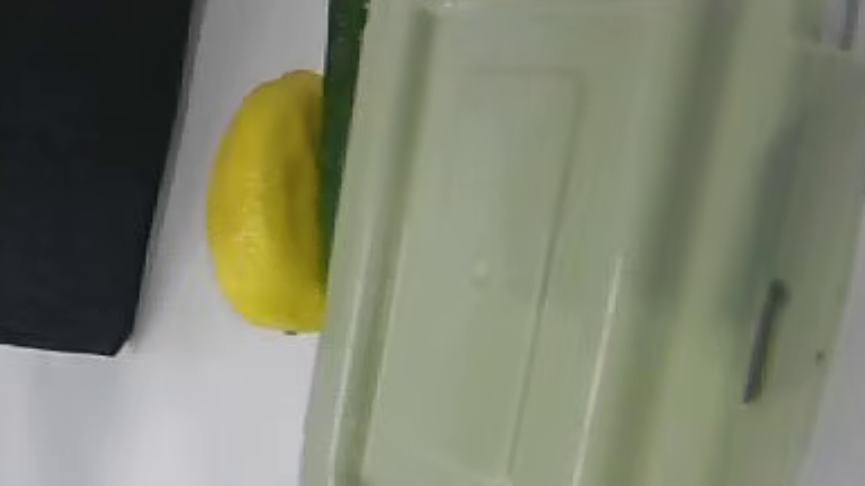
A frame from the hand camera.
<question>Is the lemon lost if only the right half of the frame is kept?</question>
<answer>yes</answer>
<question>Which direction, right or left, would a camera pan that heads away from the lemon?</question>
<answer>right</answer>
